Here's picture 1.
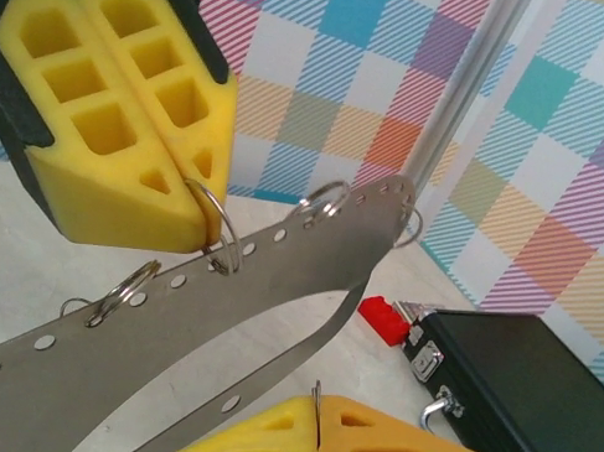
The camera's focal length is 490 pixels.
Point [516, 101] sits seventy-five centimetres from the camera.
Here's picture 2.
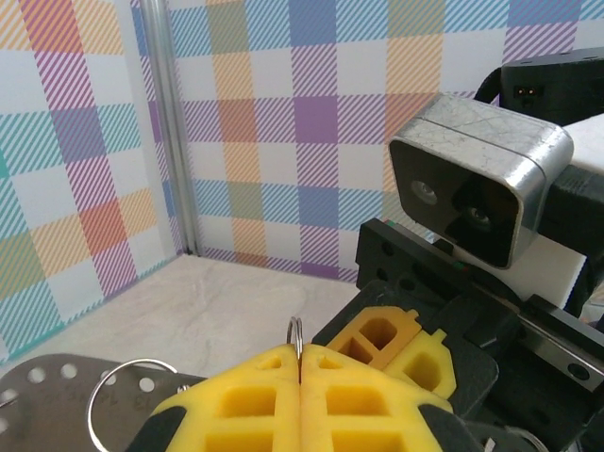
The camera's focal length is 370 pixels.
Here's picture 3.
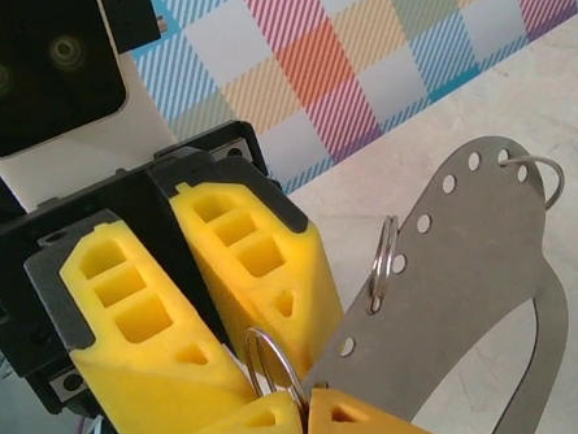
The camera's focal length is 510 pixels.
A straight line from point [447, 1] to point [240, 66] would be thirty centimetres long.
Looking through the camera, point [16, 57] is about twelve centimetres away.
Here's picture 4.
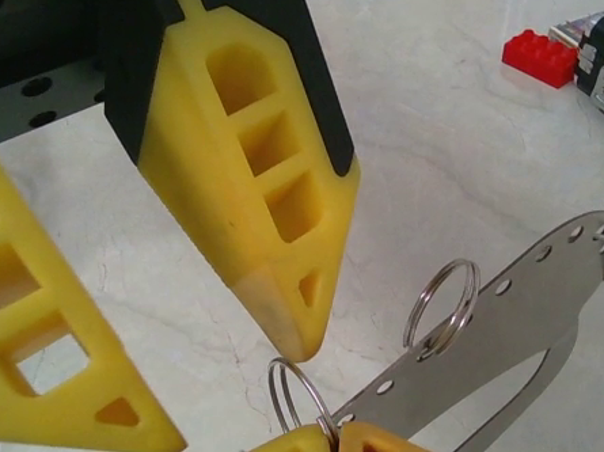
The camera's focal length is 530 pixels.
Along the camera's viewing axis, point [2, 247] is seven centimetres out.
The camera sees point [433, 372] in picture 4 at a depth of eleven centimetres.
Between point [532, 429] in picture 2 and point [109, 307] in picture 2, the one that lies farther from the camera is point [109, 307] in picture 2.
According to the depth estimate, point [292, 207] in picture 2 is eighty centimetres from the camera.
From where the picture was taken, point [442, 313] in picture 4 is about thirty-three centimetres away.
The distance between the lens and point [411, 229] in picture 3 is eleven centimetres.
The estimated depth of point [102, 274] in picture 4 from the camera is thirty-nine centimetres.
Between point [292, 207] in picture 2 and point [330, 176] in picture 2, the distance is eleven centimetres.
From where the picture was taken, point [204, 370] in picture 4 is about thirty-three centimetres away.
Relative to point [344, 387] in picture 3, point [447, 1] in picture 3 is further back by sixty-one centimetres.
